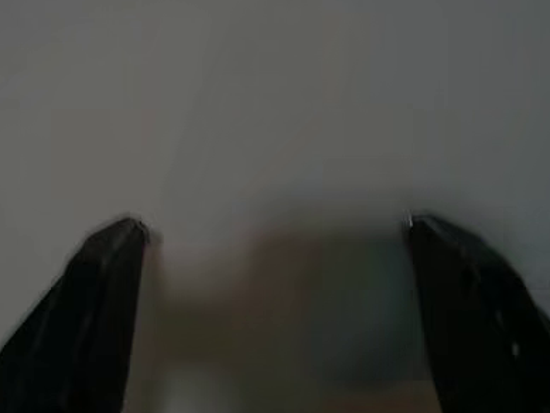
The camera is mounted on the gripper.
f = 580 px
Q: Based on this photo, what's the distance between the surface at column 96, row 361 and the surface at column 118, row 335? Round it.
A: 1 cm
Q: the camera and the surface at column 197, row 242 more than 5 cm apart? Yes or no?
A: Yes
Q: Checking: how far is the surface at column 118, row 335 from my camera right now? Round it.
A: 9 cm
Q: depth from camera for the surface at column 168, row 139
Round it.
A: 12 cm
